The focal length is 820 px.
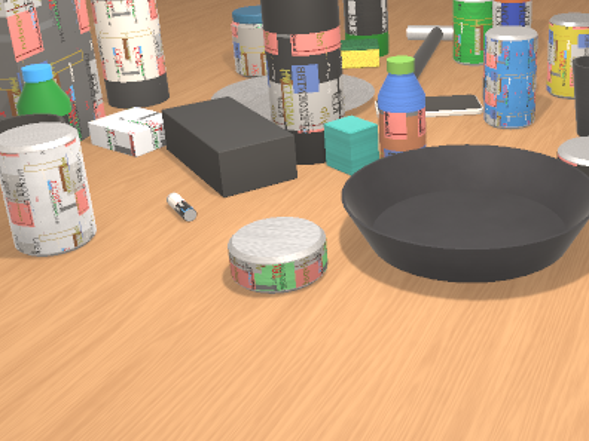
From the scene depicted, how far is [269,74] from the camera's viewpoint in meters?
0.939

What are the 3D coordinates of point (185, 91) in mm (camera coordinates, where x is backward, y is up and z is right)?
(-1273, 199, -166)

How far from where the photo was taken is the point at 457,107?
1086 millimetres

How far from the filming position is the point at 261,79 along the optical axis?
125.5 cm

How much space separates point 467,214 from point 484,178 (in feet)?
0.228

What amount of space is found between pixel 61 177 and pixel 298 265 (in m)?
0.241

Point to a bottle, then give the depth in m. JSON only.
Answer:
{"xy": [400, 109], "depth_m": 0.864}

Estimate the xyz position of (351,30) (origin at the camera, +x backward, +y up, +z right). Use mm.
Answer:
(-1373, 324, 97)

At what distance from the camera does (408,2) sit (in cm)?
181.3

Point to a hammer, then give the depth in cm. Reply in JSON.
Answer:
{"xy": [430, 42], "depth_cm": 136.1}

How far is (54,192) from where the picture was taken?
77.5 centimetres

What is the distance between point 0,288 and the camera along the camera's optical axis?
0.754 meters

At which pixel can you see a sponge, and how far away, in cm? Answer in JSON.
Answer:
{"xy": [360, 54], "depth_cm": 131.8}

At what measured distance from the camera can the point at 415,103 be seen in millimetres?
864

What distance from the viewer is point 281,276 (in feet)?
2.266

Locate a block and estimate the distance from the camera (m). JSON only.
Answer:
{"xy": [350, 144], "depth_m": 0.900}
